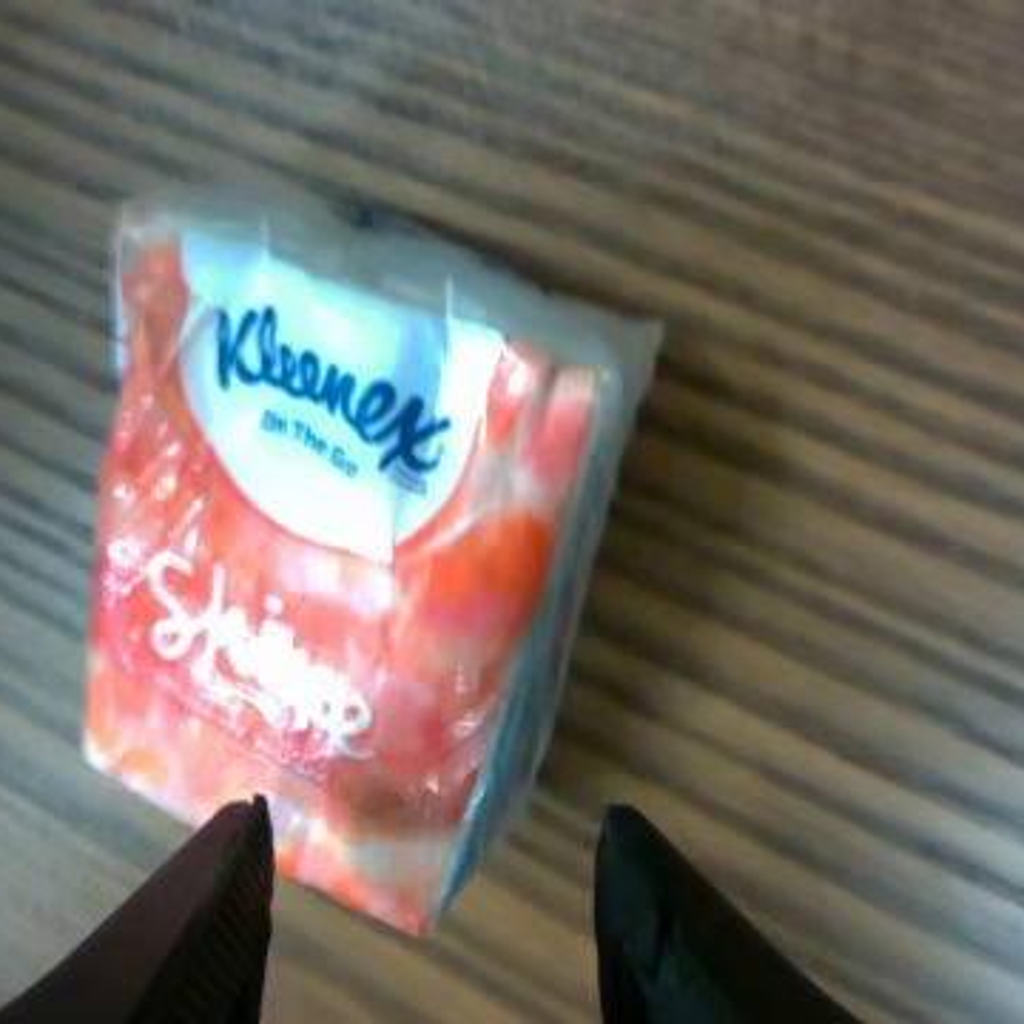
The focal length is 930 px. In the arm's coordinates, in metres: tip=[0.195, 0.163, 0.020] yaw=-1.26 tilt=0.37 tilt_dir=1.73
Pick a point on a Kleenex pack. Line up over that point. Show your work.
Kleenex pack: pixel (342, 570)
Where the gripper would land: (450, 813)
Gap right in the image ≈ -0.013 m
Gap up in the image ≈ 0.026 m
Image right, in the arm's axes = (cos(yaw), sin(yaw)) = (cos(-1.26), sin(-1.26)) = (0.306, -0.952)
Image up, in the arm's axes = (-sin(yaw), cos(yaw)) = (0.952, 0.306)
Move = gap right × image right + gap up × image up = -0.013 × (0.306, -0.952) + 0.026 × (0.952, 0.306) = (0.021, 0.020) m
New position = tip + move = (0.195, 0.163) + (0.021, 0.020) = (0.216, 0.183) m
Distance to move = √(0.021² + 0.020²) = 0.029 m
Lined up already (within 0.02 m)? 0.029 ≥ 0.02, so no
